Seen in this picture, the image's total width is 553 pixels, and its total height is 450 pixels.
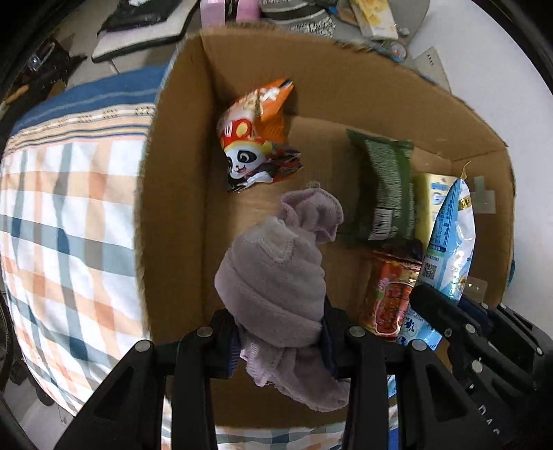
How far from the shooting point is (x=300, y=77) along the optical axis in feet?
0.426

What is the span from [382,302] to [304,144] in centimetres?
17.9

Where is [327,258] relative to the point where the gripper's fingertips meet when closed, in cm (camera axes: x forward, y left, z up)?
(7.9, -5.0, 1.2)

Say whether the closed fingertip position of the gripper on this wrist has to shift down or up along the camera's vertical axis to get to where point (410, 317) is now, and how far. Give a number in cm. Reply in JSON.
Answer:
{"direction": "down", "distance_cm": 2.2}

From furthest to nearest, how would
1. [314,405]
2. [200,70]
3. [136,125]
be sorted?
[136,125]
[200,70]
[314,405]

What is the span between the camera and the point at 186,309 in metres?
0.146

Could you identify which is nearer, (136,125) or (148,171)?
(148,171)

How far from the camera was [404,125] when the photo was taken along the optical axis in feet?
0.567

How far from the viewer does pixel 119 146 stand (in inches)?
6.43

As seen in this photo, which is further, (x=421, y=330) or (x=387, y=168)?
(x=387, y=168)

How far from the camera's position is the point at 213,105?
15.8 centimetres

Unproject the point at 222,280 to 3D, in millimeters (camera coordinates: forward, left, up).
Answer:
(84, 23, -19)

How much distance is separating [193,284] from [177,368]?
0.388 ft

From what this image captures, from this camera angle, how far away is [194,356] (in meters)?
0.062

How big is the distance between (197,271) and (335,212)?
133 mm

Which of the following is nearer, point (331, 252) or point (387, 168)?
point (387, 168)

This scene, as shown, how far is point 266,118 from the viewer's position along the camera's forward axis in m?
0.148

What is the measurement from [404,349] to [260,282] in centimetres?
6.7

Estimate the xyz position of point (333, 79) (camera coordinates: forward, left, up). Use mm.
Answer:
(127, -42, 120)

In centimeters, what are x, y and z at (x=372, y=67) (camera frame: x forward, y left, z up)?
(10.4, -6.6, 11.9)

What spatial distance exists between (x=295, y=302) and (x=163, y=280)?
0.079 m

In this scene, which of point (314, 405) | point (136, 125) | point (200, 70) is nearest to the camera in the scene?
point (314, 405)

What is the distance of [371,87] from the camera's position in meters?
0.127

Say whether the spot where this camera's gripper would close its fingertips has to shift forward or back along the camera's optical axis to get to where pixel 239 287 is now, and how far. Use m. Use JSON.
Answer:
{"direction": "back", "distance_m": 0.051}

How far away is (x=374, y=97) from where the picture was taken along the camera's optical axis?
0.140 m

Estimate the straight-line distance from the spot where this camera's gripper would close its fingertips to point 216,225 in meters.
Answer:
0.093

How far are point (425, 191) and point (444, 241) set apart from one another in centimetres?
9.9
